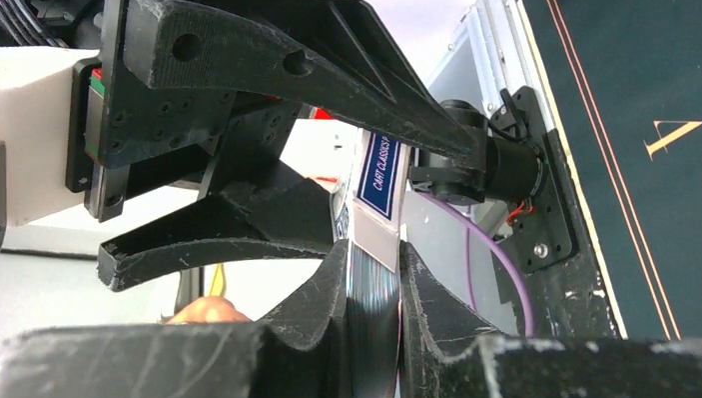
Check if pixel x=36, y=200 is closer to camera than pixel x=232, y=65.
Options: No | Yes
No

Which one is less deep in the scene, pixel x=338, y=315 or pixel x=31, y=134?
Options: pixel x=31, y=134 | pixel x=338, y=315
pixel x=338, y=315

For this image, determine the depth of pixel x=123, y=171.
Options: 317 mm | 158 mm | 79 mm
158 mm

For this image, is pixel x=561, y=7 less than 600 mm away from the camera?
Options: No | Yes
Yes

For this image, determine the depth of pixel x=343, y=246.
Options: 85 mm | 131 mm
131 mm

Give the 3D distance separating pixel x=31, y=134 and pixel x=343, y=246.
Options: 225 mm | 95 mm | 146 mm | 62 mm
95 mm

